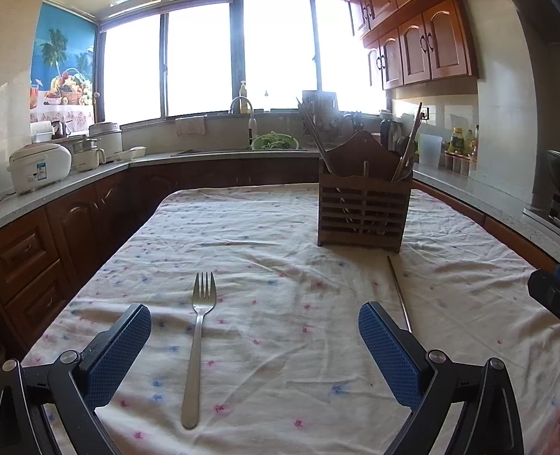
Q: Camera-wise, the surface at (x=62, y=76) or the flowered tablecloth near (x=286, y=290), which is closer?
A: the flowered tablecloth near (x=286, y=290)
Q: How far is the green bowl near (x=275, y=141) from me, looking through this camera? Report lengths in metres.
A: around 1.583 metres
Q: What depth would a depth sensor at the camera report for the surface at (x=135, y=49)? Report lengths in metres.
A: around 1.581 metres
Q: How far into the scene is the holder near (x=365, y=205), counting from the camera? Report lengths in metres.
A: around 0.371 metres
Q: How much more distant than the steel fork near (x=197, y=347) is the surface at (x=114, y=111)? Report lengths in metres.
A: around 1.577 metres
